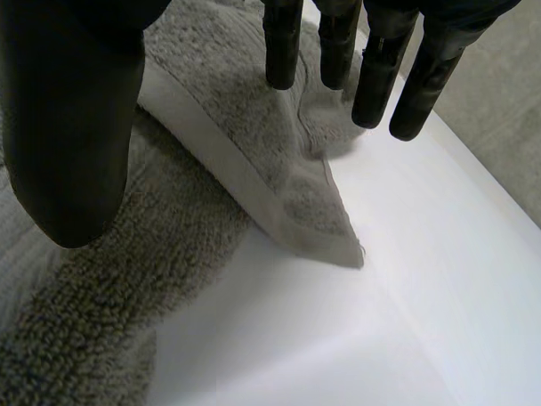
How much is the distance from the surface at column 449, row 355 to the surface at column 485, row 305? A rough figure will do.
That's roughly 0.11m.
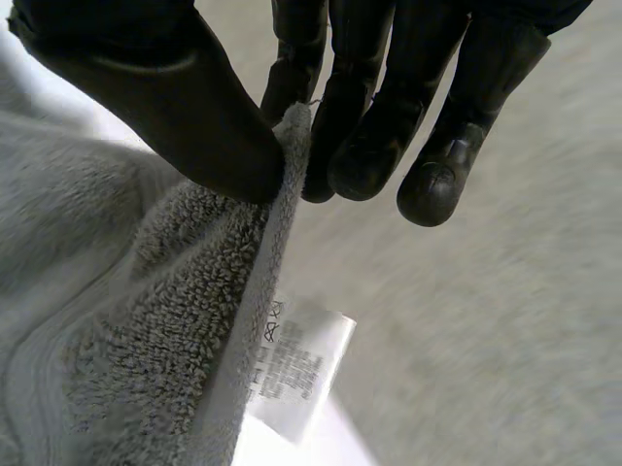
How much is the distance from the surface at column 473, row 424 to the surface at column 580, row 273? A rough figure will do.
That's roughly 0.27m.
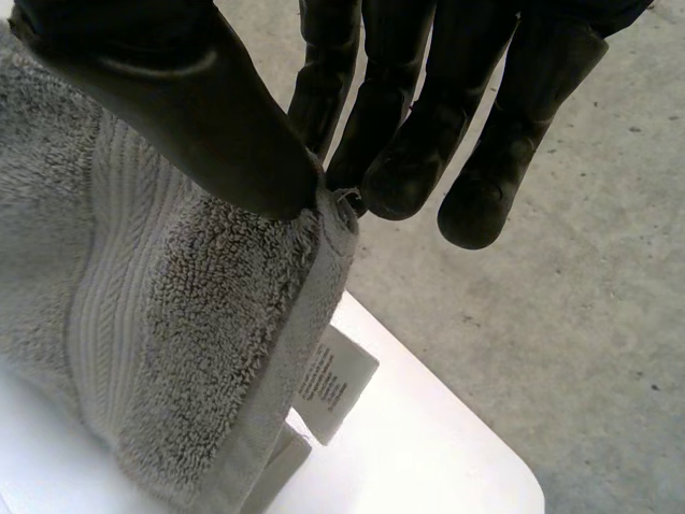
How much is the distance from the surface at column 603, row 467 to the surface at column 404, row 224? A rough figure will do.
That's roughly 0.45m.
